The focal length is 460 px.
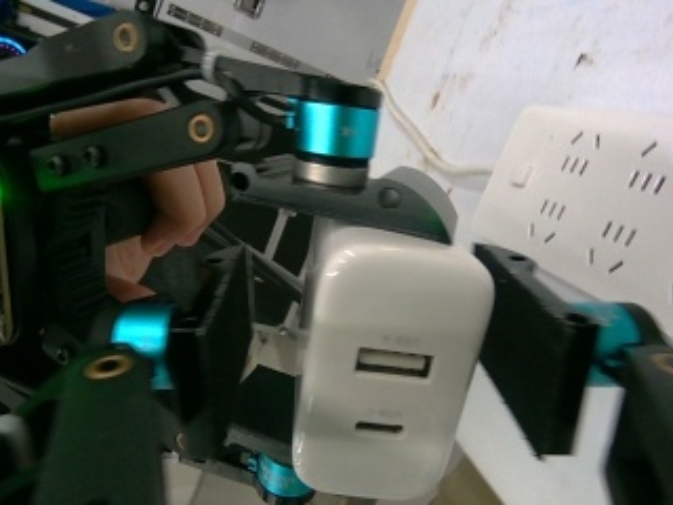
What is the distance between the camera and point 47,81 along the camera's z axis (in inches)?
2.89

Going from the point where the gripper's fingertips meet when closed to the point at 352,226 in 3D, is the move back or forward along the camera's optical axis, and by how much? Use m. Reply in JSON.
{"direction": "back", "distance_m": 0.046}

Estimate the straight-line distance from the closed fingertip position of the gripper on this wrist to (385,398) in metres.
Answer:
0.05

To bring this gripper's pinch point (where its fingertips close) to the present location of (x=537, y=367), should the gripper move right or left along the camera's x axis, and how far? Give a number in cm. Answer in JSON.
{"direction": "right", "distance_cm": 3.4}

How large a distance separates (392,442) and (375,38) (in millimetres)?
1762

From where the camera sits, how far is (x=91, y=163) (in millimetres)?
76

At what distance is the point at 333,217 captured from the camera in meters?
0.07

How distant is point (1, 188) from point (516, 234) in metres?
0.25

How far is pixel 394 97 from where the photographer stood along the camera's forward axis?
53.2 centimetres

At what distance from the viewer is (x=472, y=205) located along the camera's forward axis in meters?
0.36

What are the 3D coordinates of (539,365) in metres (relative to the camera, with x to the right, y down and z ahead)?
(0.037, 0.021, 0.086)

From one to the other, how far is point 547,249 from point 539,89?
140mm

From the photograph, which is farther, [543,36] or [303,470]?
[543,36]

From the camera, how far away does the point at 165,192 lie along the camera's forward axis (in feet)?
0.44

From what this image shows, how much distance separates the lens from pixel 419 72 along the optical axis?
1.623ft

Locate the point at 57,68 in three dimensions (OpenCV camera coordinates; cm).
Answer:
(-4.6, -3.0, 7.3)

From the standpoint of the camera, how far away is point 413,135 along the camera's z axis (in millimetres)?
467

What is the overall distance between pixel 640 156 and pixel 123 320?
22.8 cm

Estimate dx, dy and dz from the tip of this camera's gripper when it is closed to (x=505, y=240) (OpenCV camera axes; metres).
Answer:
(0.097, -0.013, 0.164)

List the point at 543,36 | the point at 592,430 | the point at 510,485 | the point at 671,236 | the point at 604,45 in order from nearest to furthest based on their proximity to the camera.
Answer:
the point at 671,236
the point at 592,430
the point at 510,485
the point at 604,45
the point at 543,36

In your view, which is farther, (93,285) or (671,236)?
(671,236)

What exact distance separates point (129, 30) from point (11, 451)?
6.8cm

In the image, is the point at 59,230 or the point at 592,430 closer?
the point at 59,230

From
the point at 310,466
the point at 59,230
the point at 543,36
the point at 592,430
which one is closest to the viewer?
the point at 310,466

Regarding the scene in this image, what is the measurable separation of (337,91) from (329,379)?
40 millimetres

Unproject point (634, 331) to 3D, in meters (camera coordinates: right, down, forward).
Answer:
(0.053, 0.014, 0.083)

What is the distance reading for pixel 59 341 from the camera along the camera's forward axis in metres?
0.09
